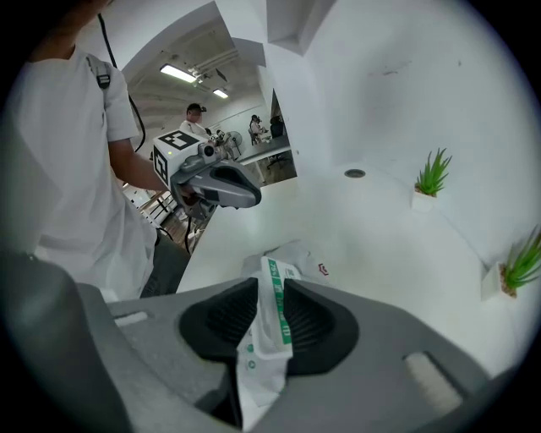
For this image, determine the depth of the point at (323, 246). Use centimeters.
22.0 cm.
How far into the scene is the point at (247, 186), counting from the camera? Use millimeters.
181 mm.
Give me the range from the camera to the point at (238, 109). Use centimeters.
418.7 cm.
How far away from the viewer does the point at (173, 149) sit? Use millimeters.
148 mm.
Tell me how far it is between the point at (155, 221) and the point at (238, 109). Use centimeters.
501.1 cm.
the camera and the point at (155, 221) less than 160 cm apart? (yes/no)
No.
